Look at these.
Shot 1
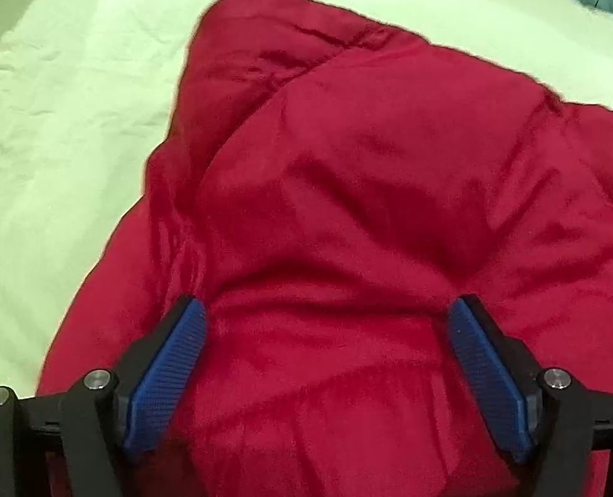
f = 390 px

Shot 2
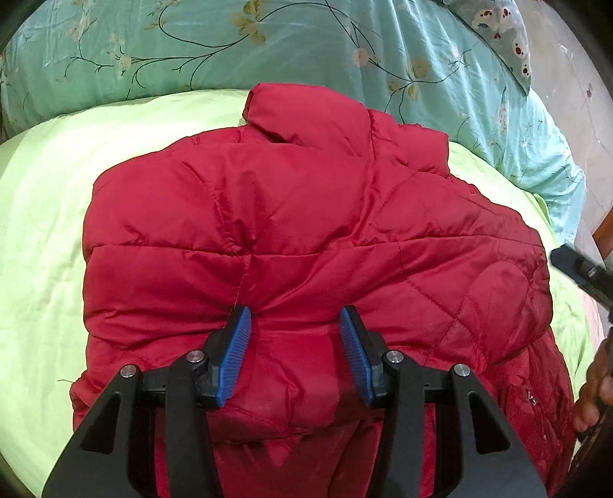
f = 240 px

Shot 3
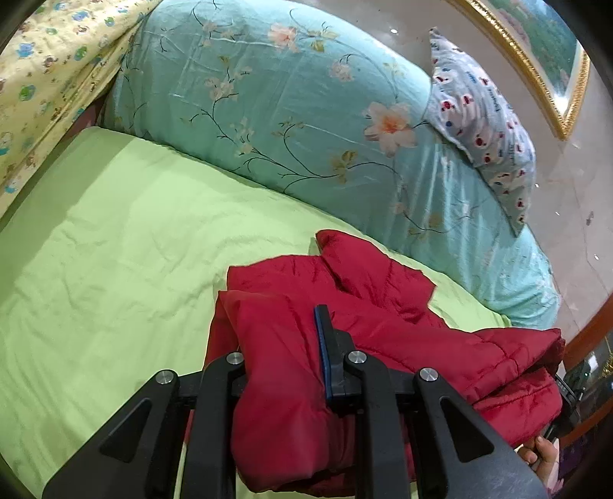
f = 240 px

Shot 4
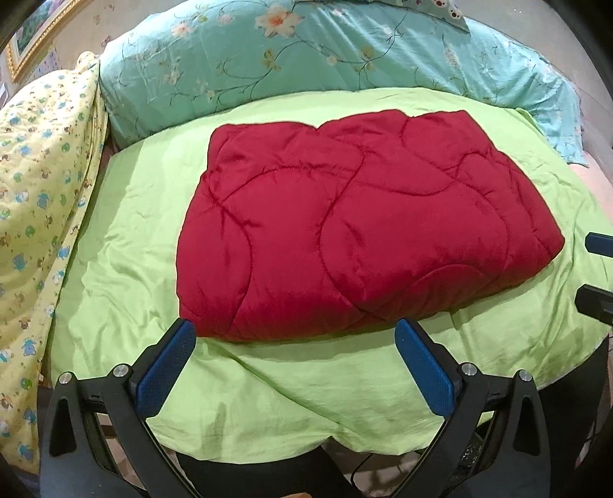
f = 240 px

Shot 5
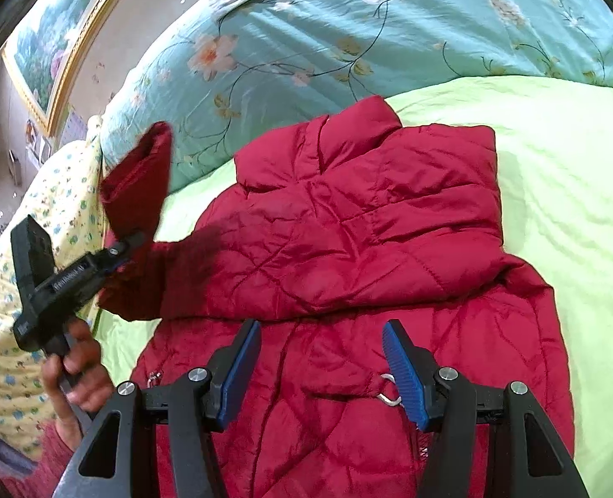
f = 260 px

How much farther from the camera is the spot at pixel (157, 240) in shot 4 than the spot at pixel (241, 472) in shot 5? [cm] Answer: 19.4cm
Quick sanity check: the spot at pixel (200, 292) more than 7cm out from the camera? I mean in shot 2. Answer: yes
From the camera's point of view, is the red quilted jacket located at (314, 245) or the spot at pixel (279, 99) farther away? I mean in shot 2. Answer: the spot at pixel (279, 99)
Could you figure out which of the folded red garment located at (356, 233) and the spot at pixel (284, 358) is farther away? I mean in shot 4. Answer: the spot at pixel (284, 358)
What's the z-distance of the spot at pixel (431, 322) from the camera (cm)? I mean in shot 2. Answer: 10.9cm
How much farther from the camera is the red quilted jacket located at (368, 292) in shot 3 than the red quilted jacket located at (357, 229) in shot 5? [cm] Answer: 12.6cm
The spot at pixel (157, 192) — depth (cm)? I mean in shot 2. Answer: 10.6cm
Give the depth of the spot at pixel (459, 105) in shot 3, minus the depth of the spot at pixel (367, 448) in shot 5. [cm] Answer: 19.9cm
